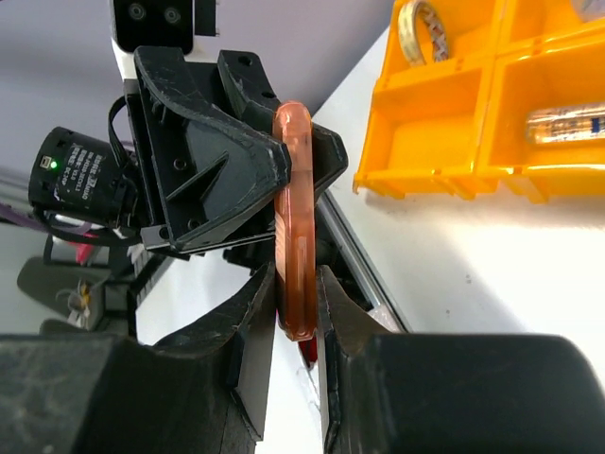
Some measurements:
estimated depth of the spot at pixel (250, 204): 128 millimetres.
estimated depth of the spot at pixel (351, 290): 476 millimetres.
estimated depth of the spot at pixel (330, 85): 664 millimetres.
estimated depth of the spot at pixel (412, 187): 425 millimetres.
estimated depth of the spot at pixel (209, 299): 708 millimetres.
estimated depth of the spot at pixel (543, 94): 352 millimetres.
